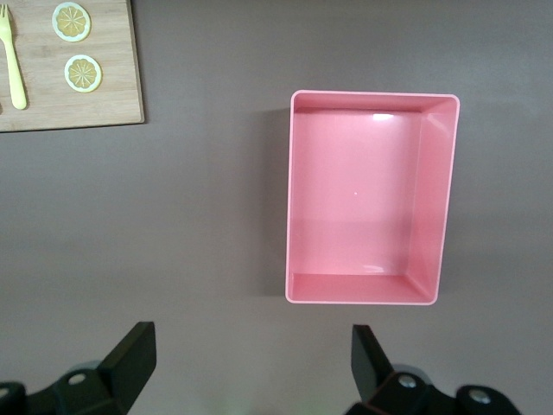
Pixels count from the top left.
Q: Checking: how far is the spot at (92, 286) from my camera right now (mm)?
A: 626 mm
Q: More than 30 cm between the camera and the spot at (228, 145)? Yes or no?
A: yes
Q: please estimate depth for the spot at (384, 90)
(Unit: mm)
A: 563 mm
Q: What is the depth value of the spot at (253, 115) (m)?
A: 0.570 m
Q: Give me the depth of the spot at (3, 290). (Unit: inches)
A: 24.6 in
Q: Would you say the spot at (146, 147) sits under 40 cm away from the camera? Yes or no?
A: no
